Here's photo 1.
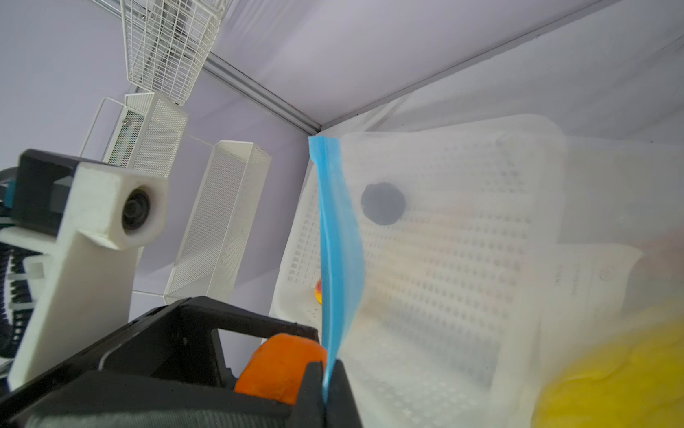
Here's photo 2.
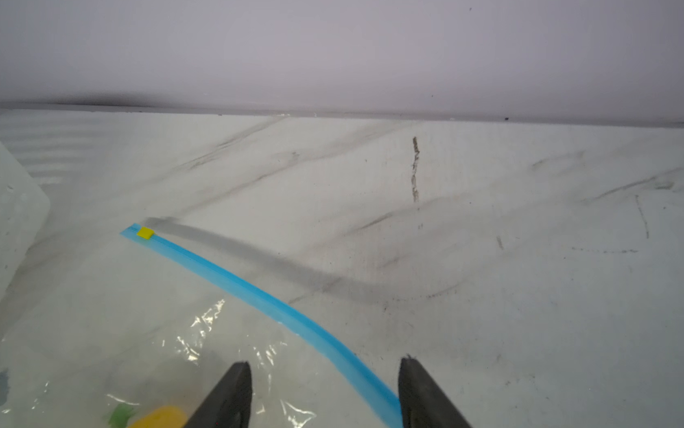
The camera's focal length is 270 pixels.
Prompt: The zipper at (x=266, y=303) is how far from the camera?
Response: 206 mm.

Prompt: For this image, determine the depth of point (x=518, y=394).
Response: 179 mm.

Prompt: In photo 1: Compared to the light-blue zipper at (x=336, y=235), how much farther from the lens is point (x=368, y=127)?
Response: 490 mm.

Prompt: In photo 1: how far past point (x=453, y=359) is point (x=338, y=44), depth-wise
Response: 174 mm.

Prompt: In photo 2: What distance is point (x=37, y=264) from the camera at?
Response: 222 mm.

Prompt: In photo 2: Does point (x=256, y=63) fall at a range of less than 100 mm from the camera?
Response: No.

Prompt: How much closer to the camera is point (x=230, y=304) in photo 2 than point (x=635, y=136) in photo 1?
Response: 57 mm.

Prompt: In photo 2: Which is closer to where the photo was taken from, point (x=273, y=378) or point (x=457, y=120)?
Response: Point (x=273, y=378).

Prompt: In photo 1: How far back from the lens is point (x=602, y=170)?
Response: 272 mm.

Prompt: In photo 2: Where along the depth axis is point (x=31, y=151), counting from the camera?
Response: 285 mm.

